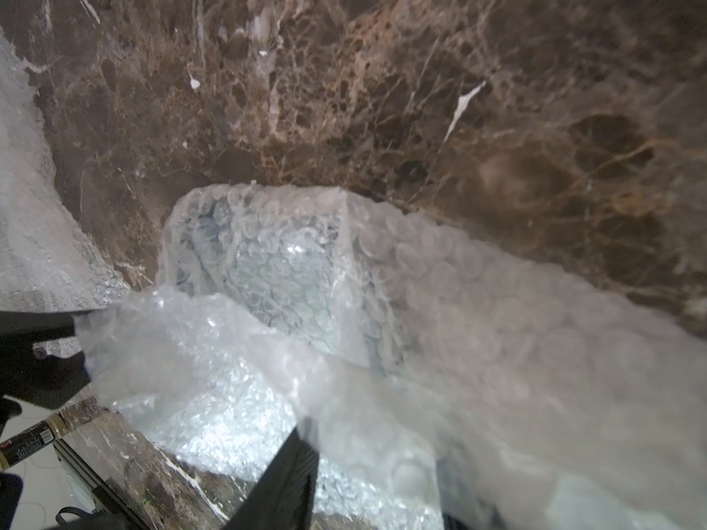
The surface at x=123, y=501 farther than the surface at x=511, y=231 by? No need to be exact.
Answer:
Roughly 36 centimeters.
what depth is the surface at x=611, y=286 at
No need to be exact.
Answer:
Roughly 8 centimeters.
How far is the surface at x=313, y=64 from where the picture was taken? No need to be exact.
Answer:
Roughly 12 centimeters.
Check which of the surface at x=373, y=77 and the surface at x=694, y=342 is farther from the camera.
Answer:
The surface at x=373, y=77.
What's the distance from my viewpoint to the surface at x=581, y=210? No need to be exact.
Answer:
Roughly 8 centimeters.
